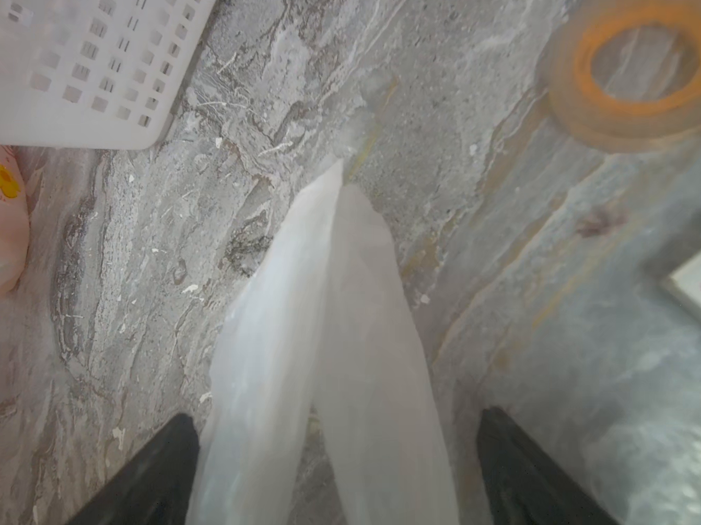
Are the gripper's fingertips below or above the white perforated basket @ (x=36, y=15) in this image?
The gripper's fingertips appear below the white perforated basket @ (x=36, y=15) in the image.
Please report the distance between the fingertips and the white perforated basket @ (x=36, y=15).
I estimate 0.183 m.
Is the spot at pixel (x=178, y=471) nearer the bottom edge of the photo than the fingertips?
Yes.
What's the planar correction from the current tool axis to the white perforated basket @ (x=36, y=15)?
You'd move 0.121 m to the left and 0.096 m up.
